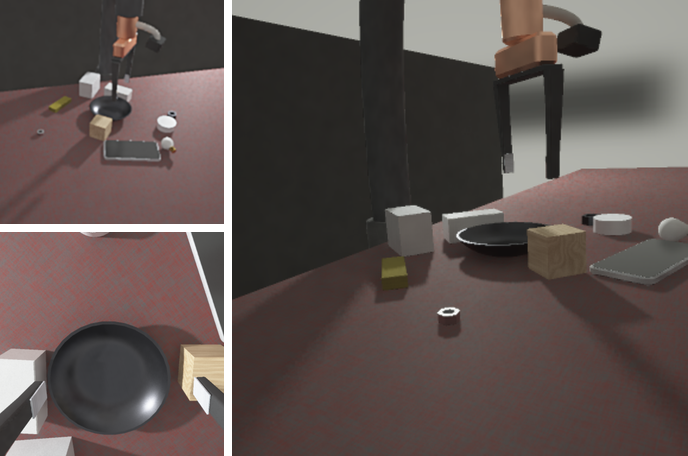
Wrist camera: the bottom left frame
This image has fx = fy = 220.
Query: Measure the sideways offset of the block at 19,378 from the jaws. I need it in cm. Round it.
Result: left 10 cm
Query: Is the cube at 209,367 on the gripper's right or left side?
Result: right
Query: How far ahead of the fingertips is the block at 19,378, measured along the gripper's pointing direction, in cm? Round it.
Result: 6 cm
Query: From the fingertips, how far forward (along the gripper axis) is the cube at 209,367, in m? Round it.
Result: 0.05 m
